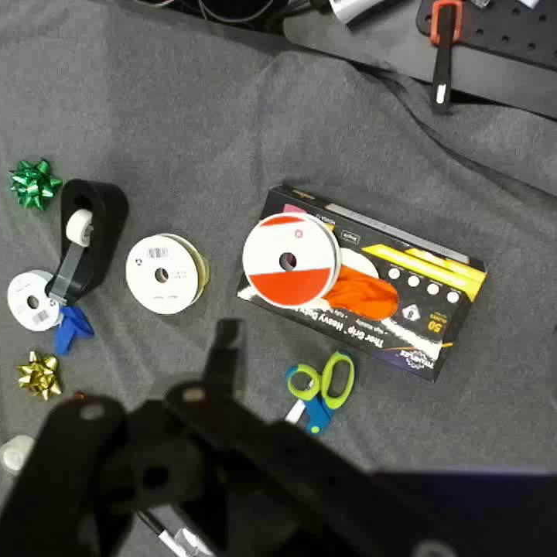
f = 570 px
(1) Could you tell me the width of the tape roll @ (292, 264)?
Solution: 10.6 cm
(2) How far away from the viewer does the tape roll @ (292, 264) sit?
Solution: 60.5 cm
